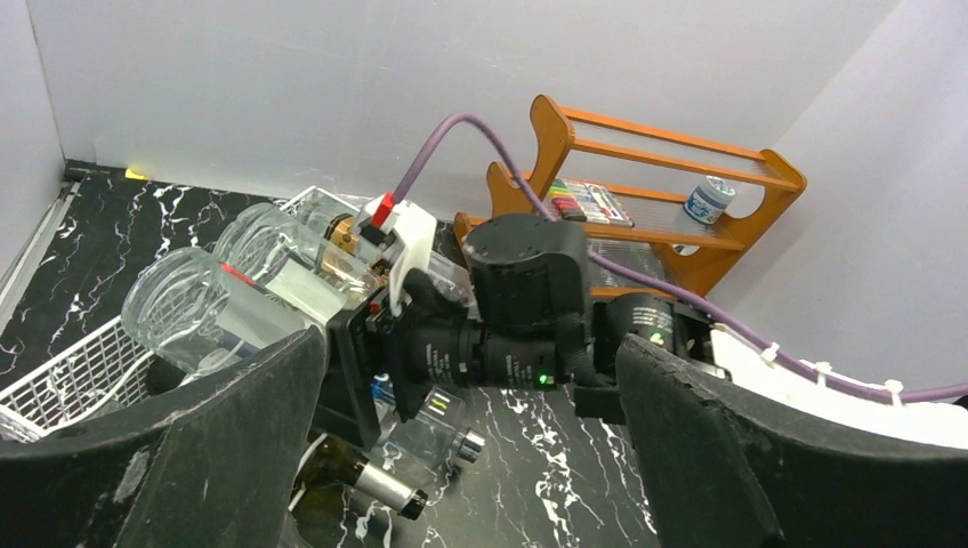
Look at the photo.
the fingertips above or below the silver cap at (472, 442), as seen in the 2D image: above
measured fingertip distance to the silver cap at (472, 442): 16.6 inches
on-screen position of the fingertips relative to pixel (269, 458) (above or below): above
